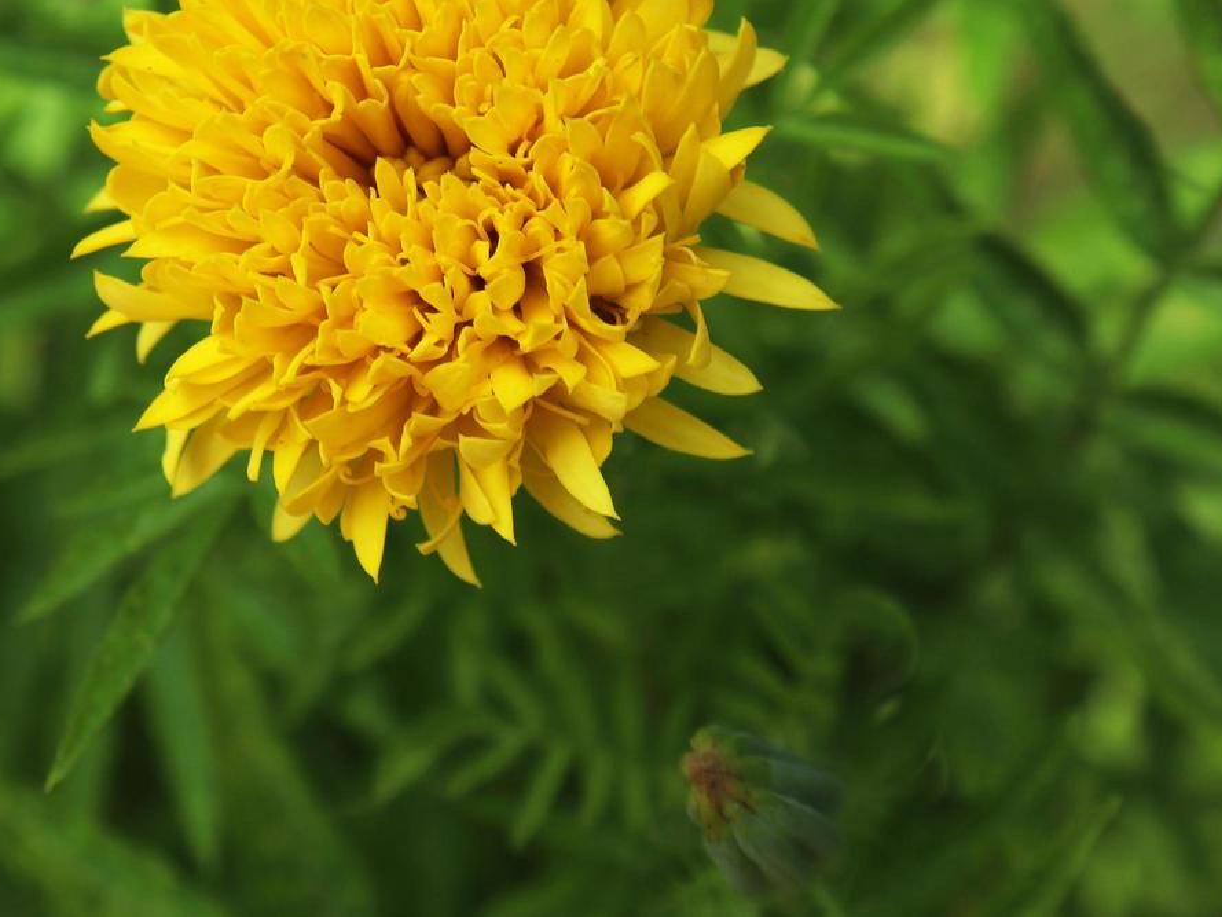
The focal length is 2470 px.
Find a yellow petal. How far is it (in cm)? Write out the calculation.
Position in the image: (764, 281)
Endpoints: (692, 250), (836, 308)
Size in the image = √((836 - 692)² + (308 - 250)²) = 155 px
Real size ≈ 1.3 cm
Distance = focal length × real size / size in the image = 2470 × 1.3 / 155 = 20.7 cm
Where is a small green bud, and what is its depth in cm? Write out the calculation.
Position in the image: (760, 810)
Endpoints: (698, 732), (813, 875)
Size in the image = √((813 - 698)² + (875 - 732)²) = 184 px
Real size ≈ 1.6 cm
Distance = focal length × real size / size in the image = 2470 × 1.6 / 184 = 21.5 cm
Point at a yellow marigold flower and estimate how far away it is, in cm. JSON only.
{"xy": [437, 197], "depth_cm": 19.9}
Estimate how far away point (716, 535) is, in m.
0.26
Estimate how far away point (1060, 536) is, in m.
0.28
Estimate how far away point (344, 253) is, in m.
0.20
